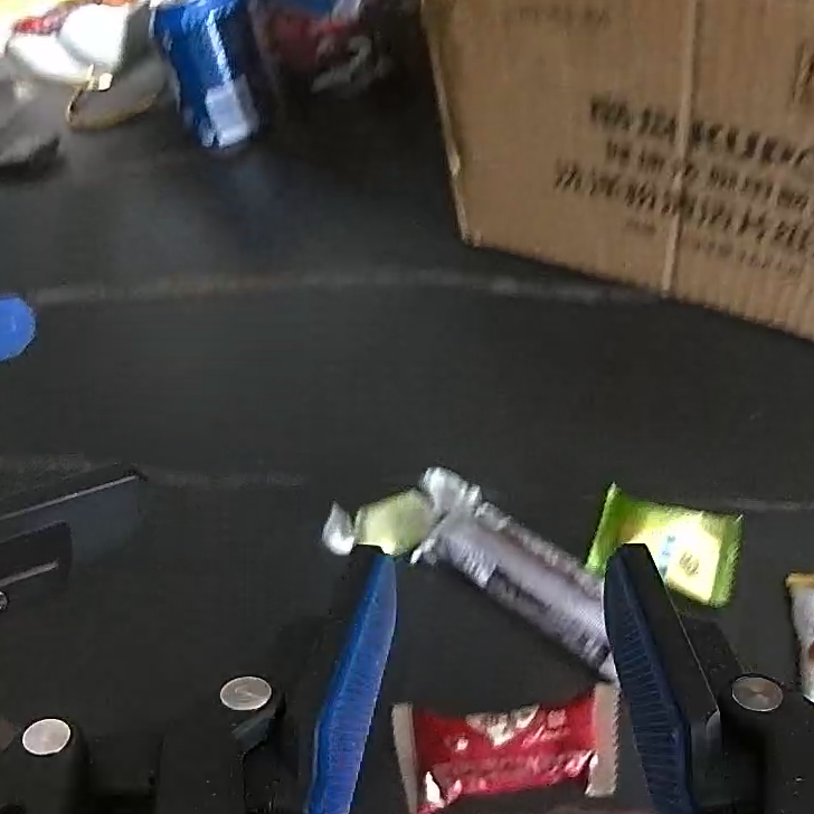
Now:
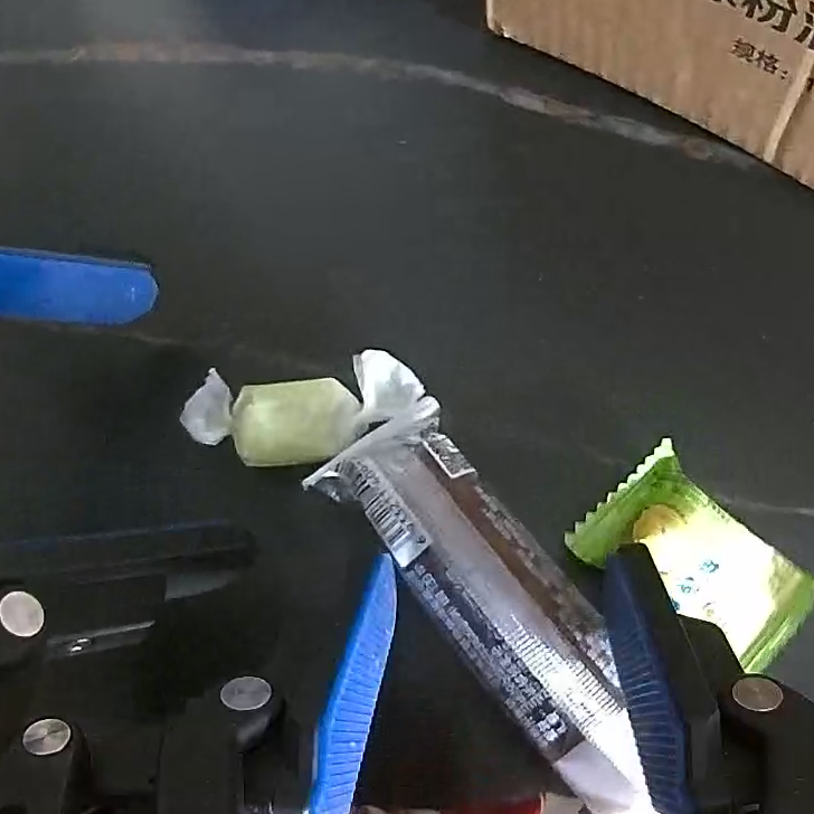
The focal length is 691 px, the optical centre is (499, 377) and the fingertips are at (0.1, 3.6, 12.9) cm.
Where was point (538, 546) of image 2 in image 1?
[560, 550]
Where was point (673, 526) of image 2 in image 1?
[644, 525]
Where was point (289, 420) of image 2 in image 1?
[395, 524]
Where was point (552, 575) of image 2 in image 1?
[572, 564]
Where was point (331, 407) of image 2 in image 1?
[416, 509]
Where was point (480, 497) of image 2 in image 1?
[516, 535]
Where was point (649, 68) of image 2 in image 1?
[577, 250]
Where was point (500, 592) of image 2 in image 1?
[541, 580]
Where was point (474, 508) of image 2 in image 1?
[515, 541]
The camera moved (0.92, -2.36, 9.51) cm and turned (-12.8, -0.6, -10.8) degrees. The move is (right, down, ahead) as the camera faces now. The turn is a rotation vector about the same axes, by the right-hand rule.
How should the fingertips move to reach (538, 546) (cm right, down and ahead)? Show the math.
Match in image 1: (560, 550)
Lens distortion: small
Corrected for the turn = (560, 550) rotated by (12.8, 0.6, 10.8) degrees = (547, 402)
Parallax in y = 402 - 546 = -144 px
Pixels from centre = 402 - 377 = 25 px
Depth = (focal length * move down - pixels from centre * move ahead) / parallax = (691 * (-2.36) - 25 * 9.51) / (-144) = (-1630.76 - 237.75) / (-144) = -1868.51 / (-144) = 13.0 cm
Right of the camera = (x - centre x) * depth / focal length = (538 - 499) * 13.0 / 691 = 0.7 cm
Down from the camera = (y - centre y) * depth / focal length = (546 - 377) * 13.0 / 691 = 3.2 cm
Offset = (right, down, depth) - fingertips = (0.7, 3.2, 13.0) - (0.1, 3.6, 12.9) = (0.6, -0.4, 0.1) cm
Is that point where the fingertips would close? yes
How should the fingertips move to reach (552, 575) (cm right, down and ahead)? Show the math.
Match in image 1: (572, 564)
Lens distortion: small
Corrected for the turn = (572, 564) rotated by (12.8, 0.6, 10.8) degrees = (556, 417)
Parallax in y = 417 - 575 = -158 px
Pixels from centre = 417 - 377 = 40 px
Depth = (focal length * move down - pixels from centre * move ahead) / parallax = (691 * (-2.36) - 40 * 9.51) / (-158) = (-1630.76 - 380.4) / (-158) = -2011.16 / (-158) = 12.7 cm
Right of the camera: about 1.0 cm
Down from the camera: about 3.8 cm
Offset = (right, down, depth) - fingertips = (1.0, 3.8, 12.7) - (0.1, 3.6, 12.9) = (0.9, 0.2, -0.2) cm
Is that point where the fingertips would close? yes
